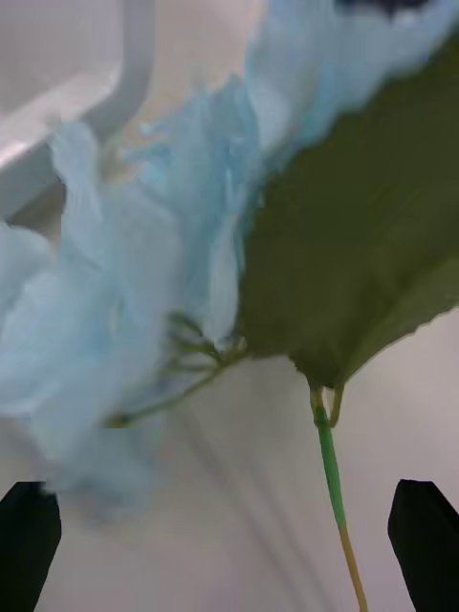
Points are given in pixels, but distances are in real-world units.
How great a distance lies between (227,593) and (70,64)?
0.776 feet

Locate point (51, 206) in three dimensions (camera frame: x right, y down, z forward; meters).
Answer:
(-0.072, -0.041, 0.152)

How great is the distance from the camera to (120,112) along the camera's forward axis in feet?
0.58

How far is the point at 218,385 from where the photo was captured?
6.39 inches

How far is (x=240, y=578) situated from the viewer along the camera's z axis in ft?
0.48

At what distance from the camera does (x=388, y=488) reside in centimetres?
18.4

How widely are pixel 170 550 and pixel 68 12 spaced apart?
0.24m

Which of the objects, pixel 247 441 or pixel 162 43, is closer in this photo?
pixel 247 441

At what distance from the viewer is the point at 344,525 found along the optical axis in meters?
0.17

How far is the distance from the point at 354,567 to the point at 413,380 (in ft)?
0.32

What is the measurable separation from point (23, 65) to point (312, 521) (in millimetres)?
236

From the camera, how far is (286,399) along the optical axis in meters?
0.17

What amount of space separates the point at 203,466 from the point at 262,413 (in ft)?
0.11

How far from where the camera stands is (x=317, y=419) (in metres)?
0.18

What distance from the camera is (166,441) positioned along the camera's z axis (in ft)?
0.49

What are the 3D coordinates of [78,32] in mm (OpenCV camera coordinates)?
(-71, -131, 177)

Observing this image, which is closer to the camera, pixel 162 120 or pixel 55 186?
pixel 55 186

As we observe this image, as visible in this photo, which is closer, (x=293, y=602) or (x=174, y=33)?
(x=293, y=602)

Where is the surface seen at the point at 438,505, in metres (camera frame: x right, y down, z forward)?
(0.050, 0.048, 0.088)

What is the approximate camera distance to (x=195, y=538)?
14.4cm

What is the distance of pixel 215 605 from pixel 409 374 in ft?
0.48
